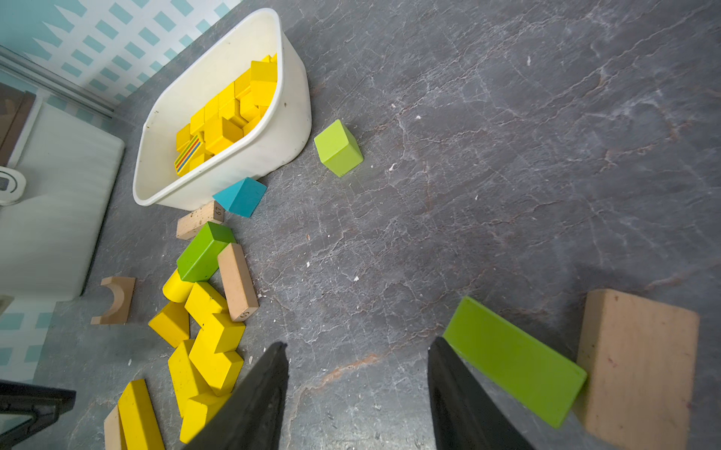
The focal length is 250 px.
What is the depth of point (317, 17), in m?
0.337
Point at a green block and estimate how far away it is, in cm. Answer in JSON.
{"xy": [524, 366], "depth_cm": 12.5}
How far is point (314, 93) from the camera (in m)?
0.299
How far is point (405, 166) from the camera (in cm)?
21.7
